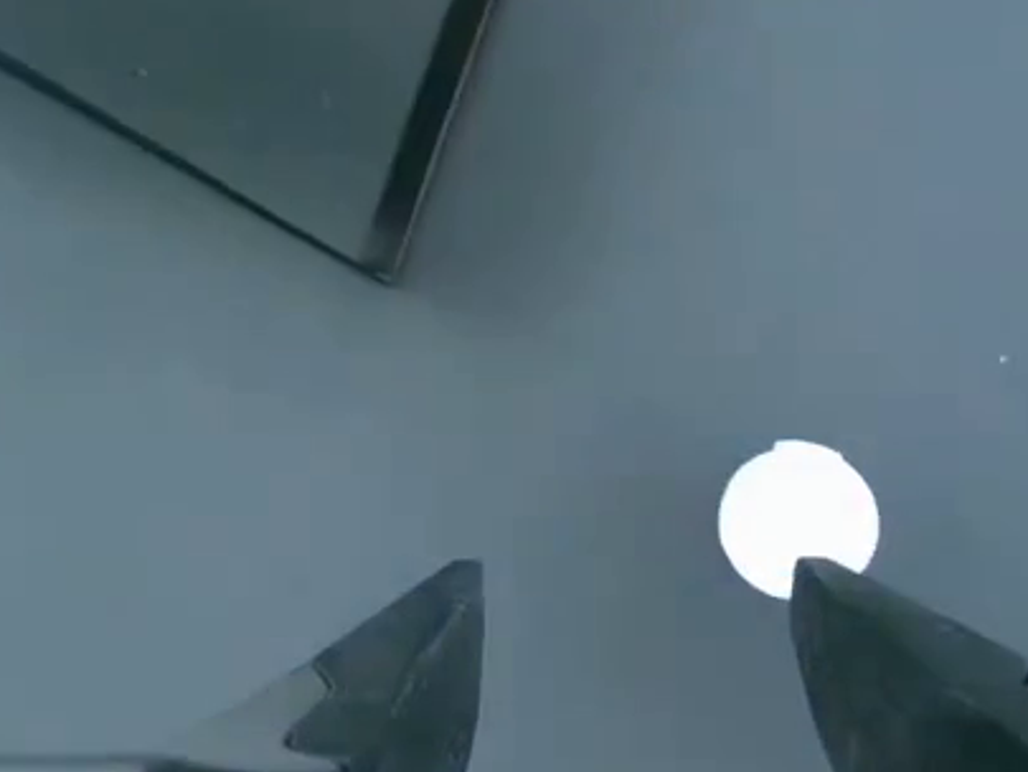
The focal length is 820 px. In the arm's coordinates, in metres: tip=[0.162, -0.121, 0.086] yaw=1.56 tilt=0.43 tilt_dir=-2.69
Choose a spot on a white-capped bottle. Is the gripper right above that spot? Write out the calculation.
White-capped bottle: at (800, 516)
Spot straight below the gripper: (678, 531)
Gap right in the picture ≈ 0.025 m
Gap up in the picture ≈ 0.008 m
Picture right, in the arm's axes = (cos(yaw), sin(yaw)) = (cos(1.56), sin(1.56)) = (0.011, 1.000)
Picture up, in the arm's axes = (-sin(yaw), cos(yaw)) = (-1.000, 0.011)
Move = gap right × picture right + gap up × picture up = 0.025 × (0.011, 1.000) + 0.008 × (-1.000, 0.011) = (-0.008, 0.025) m
Goal = tip + move = (0.162, -0.121) + (-0.008, 0.025) = (0.154, -0.096) m
Length of the move = √((-0.008)² + 0.025²) = 0.026 m
Lined up (within 0.02 m)? 0.026 ≥ 0.02, so no
